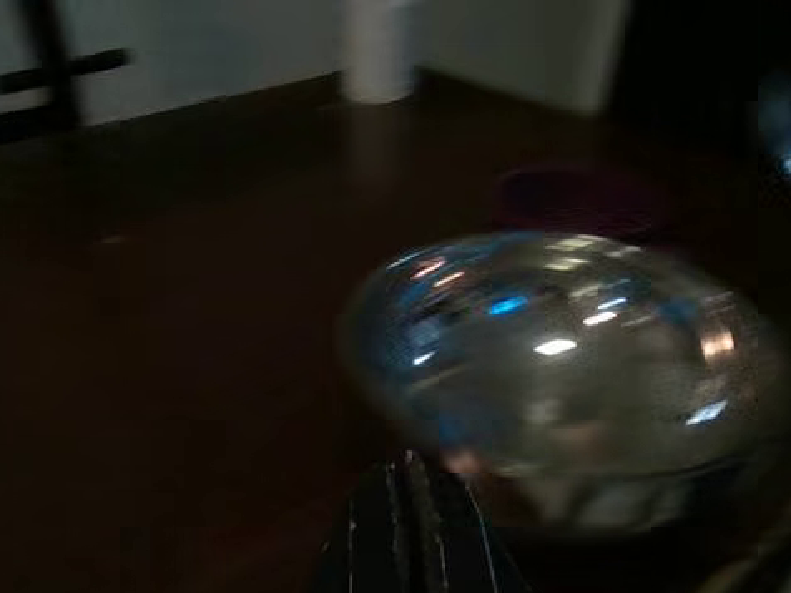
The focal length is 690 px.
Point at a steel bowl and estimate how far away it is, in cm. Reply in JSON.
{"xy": [549, 319], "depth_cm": 29.9}
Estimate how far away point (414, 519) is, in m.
0.088
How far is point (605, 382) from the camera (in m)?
0.270
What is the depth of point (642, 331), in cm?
29.5
